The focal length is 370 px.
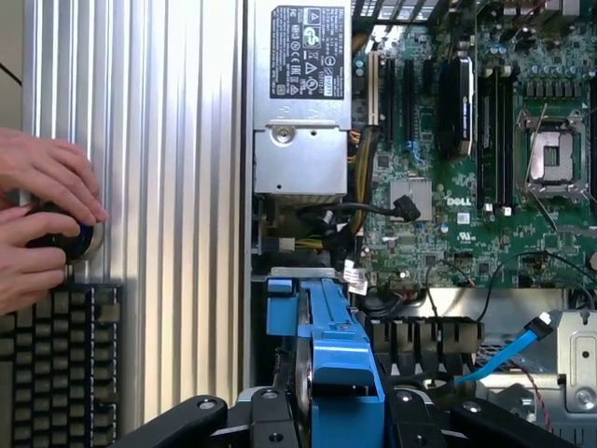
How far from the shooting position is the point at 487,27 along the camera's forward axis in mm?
398

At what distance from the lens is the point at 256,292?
270 millimetres

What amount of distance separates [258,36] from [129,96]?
0.792 ft

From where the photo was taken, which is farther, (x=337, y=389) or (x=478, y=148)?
(x=478, y=148)

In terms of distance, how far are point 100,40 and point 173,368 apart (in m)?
0.386

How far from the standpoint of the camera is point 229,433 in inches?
3.61

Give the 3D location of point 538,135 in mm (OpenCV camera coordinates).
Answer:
(263, -101, 396)

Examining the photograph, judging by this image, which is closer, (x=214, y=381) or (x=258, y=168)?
(x=258, y=168)

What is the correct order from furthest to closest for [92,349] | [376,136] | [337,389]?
[92,349], [376,136], [337,389]

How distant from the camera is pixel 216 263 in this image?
0.415m

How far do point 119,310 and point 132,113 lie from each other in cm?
22.3

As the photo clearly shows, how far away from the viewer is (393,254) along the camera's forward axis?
396 mm

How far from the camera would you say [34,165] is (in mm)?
342

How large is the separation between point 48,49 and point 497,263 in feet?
1.848

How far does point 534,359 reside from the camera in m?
0.339

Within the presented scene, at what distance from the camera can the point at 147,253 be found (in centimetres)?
41.5

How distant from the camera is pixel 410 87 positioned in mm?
395

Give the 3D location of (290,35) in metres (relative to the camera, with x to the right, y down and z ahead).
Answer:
(-0.005, -0.131, 0.248)

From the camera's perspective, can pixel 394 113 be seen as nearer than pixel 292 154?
No

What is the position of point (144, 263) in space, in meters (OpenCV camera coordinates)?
(-0.174, 0.040, 0.415)

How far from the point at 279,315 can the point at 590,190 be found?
1.232 ft

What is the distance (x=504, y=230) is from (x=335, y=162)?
253 millimetres

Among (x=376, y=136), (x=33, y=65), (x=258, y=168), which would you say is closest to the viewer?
(x=258, y=168)
